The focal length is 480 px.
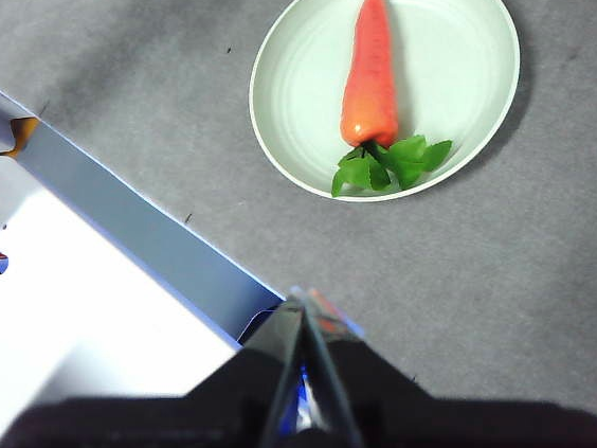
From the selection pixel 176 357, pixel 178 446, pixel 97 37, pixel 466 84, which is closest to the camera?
pixel 178 446

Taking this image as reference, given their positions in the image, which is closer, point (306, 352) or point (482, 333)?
point (306, 352)

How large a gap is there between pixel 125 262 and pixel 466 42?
1.082 ft

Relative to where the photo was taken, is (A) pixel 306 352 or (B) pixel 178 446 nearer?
(B) pixel 178 446

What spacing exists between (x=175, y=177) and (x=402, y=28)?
0.747ft

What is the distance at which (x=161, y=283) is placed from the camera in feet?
1.324

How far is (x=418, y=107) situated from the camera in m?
0.358

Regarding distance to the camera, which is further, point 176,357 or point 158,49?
point 158,49

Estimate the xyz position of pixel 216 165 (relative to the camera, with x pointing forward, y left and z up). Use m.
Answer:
(0.409, 0.070, 0.050)

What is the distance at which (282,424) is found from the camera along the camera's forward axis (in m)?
0.096

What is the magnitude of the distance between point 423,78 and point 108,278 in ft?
1.016

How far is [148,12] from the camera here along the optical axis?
478 mm

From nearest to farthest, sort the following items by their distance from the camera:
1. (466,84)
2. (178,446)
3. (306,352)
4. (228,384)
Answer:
(178,446)
(228,384)
(306,352)
(466,84)

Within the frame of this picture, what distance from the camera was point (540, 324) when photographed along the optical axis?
0.982 feet

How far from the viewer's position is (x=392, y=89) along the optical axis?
34.1 centimetres

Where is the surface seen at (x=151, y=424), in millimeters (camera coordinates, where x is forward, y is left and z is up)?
(55, 16, -23)

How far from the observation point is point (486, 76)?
340 millimetres

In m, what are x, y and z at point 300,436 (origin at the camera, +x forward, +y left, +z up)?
(0.073, 0.000, -0.032)

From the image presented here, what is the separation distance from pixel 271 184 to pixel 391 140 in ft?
0.348

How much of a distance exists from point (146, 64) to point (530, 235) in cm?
37.2

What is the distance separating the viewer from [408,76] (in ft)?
1.204

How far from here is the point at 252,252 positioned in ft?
1.243

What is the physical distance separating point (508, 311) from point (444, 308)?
4.0 centimetres
